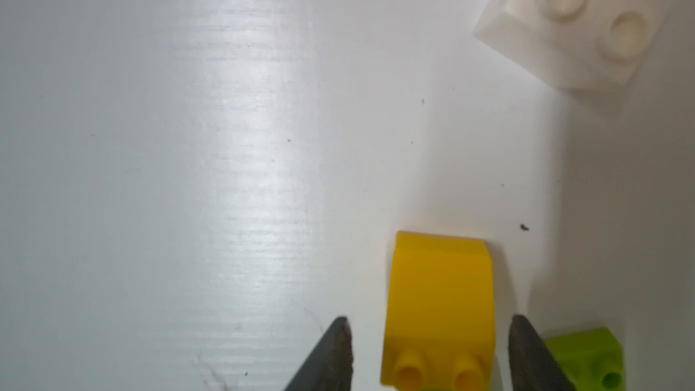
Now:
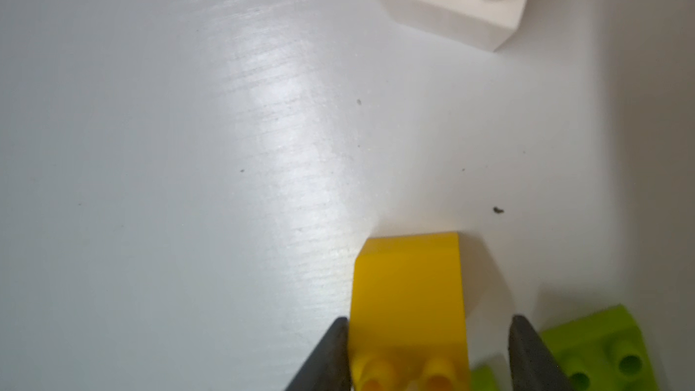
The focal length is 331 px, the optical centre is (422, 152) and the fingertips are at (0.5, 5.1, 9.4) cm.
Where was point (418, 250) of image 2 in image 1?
[452, 251]
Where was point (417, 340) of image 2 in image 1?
[448, 335]
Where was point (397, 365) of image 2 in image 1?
[428, 356]
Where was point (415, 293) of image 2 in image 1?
[450, 292]
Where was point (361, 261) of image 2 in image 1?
[397, 254]
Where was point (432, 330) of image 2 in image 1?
[462, 328]
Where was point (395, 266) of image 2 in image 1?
[431, 263]
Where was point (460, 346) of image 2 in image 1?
[487, 345]
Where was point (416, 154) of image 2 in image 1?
[464, 162]
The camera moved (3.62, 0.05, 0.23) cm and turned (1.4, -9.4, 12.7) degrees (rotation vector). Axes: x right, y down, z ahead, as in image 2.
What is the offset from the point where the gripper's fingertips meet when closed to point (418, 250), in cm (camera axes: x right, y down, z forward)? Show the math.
Match in image 1: (452, 251)
Lens distortion: small
Without the rotation = (452, 251) rotated by (-1.4, 9.4, -12.7) degrees = (531, 248)
Shift in x = 531 − 418 = 113 px
Pixels from centre = 531 − 422 = 109 px
Depth = (focal length × move right − pixels from centre × move ahead) / shift = (331 × 3.62 − 109 × 0.23) / 113 = (1198.22 − 25.07) / 113 = 1173.15 / 113 = 10.4 cm
Right of the camera ≈ -0.1 cm
Down from the camera ≈ 2.8 cm
From the fingertips = (right, down, depth) − fingertips = (-0.1, 2.8, 10.4) − (0.5, 5.1, 9.4) = (-0.6, -2.3, 1.0) cm
Between the fingers? no
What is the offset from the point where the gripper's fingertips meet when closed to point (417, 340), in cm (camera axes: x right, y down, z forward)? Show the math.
Match in image 1: (448, 335)
Lens distortion: small
Without the rotation = (448, 335) rotated by (-1.4, 9.4, -12.7) degrees = (547, 336)
Shift in x = 547 − 417 = 130 px
Pixels from centre = 547 − 422 = 125 px
Depth = (focal length × move right − pixels from centre × move ahead) / shift = (331 × 3.62 − 125 × 0.23) / 130 = (1198.22 − 28.75) / 130 = 1169.47 / 130 = 9.0 cm
Right of the camera ≈ -0.1 cm
Down from the camera ≈ 4.7 cm
From the fingertips = (right, down, depth) − fingertips = (-0.1, 4.7, 9.0) − (0.5, 5.1, 9.4) = (-0.6, -0.4, -0.4) cm
Between the fingers? yes
